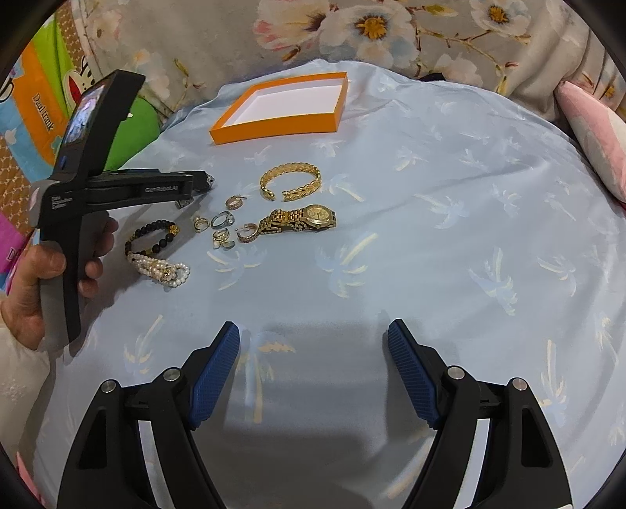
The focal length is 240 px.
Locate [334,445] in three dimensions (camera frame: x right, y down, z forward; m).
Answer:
(0.009, 0.084, 0.089)

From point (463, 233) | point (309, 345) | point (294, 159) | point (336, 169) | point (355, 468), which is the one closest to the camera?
point (355, 468)

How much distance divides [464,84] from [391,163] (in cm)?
45.6

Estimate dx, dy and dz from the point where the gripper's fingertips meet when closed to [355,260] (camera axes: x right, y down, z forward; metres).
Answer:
(0.026, -0.038, 0.026)

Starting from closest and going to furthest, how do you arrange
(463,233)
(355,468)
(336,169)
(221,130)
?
(355,468), (463,233), (336,169), (221,130)

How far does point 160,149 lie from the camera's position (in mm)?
391

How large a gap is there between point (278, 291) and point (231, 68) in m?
0.60

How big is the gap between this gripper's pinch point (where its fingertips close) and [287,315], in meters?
0.02

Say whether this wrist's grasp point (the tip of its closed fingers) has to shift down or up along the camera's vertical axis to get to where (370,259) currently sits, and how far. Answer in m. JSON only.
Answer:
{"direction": "up", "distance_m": 0.039}

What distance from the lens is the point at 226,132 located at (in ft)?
1.06

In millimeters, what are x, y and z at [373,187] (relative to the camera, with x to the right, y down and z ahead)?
(53, -68, 205)

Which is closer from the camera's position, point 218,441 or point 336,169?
point 218,441

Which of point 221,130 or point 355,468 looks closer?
point 355,468

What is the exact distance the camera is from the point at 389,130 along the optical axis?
284mm

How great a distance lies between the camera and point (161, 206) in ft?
0.81

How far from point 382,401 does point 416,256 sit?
94 millimetres

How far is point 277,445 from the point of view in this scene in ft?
0.30

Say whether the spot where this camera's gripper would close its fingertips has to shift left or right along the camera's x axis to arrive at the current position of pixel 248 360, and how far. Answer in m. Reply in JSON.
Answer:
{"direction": "left", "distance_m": 0.037}

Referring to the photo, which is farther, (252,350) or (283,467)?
(252,350)

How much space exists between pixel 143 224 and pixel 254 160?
15.6 cm

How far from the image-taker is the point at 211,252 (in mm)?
180

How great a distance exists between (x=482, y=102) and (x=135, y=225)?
2.066ft

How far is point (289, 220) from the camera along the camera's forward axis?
17.6 cm

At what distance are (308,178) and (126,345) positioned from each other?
21.8 centimetres

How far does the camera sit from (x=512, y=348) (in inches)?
3.89

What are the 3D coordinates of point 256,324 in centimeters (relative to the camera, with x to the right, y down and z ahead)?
(-3.4, 3.5, 13.5)

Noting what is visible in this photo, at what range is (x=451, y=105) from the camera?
31.0 cm
